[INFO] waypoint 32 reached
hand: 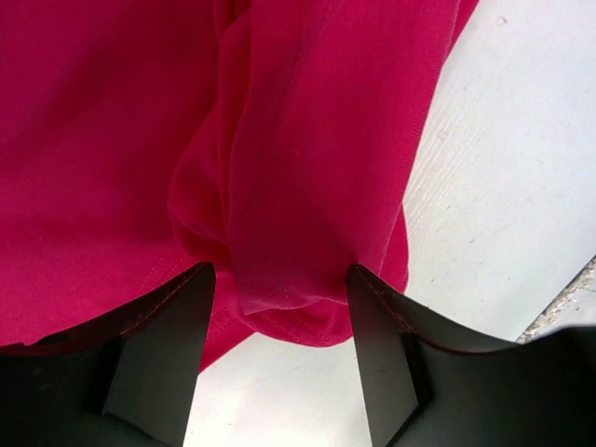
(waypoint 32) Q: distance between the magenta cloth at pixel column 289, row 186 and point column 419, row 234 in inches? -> 4.5 inches
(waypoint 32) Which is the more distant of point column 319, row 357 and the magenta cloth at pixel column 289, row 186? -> point column 319, row 357
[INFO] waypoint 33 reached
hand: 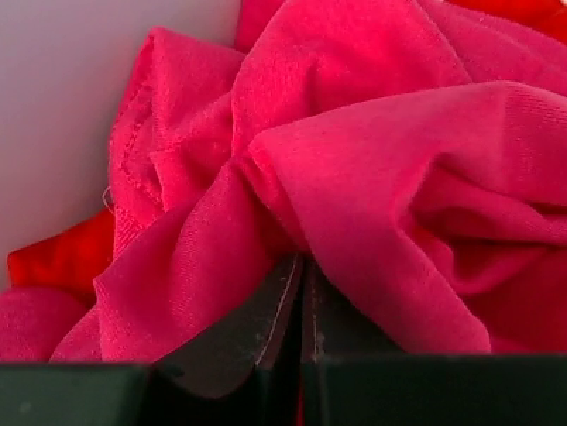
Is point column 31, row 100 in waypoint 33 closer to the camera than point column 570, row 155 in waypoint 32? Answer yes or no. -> yes
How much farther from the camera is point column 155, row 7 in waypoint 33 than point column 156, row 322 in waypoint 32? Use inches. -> 2.7 inches
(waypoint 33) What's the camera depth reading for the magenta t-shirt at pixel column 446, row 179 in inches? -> 4.5 inches
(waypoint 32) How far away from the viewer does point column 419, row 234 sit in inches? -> 8.4 inches
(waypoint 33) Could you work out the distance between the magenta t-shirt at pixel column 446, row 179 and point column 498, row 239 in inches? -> 0.8 inches
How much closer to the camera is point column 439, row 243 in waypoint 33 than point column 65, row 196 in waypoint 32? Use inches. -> 0.8 inches
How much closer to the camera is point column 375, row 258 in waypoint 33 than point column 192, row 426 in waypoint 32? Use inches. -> 5.6 inches
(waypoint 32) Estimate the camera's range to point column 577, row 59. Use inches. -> 7.0 inches
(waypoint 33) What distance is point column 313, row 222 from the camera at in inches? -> 4.4 inches
